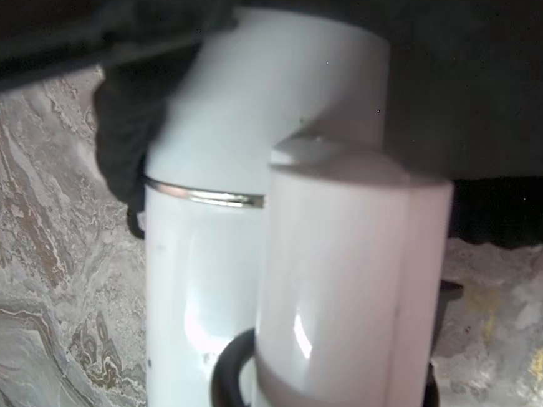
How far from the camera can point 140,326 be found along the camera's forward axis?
0.272m

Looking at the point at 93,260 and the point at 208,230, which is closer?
the point at 208,230

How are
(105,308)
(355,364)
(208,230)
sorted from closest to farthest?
(355,364) → (208,230) → (105,308)

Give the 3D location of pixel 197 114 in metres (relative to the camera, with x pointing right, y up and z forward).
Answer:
(-0.015, 0.018, 0.097)

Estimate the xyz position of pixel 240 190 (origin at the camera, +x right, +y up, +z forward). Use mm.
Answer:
(-6, 3, 96)

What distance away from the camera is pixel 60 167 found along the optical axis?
0.301 meters

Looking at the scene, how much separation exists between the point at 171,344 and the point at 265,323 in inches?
1.79

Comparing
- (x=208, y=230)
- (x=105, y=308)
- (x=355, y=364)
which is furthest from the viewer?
(x=105, y=308)

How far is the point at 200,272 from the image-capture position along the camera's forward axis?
10.1 centimetres

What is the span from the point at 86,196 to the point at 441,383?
0.772ft

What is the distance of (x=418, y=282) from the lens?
64 mm

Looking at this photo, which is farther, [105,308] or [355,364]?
[105,308]

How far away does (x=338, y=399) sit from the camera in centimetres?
6.5

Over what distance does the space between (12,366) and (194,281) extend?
0.340 metres

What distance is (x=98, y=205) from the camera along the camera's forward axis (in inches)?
11.14

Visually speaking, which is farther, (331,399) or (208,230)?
(208,230)

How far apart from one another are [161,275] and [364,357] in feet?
0.201

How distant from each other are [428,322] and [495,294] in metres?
0.102

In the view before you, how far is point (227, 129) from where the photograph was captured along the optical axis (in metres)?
0.094

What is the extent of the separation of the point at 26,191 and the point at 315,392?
0.319m

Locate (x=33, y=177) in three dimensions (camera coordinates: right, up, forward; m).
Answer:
(-0.162, 0.016, 0.321)

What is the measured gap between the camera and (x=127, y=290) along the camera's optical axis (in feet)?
0.902

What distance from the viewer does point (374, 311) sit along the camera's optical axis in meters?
0.063
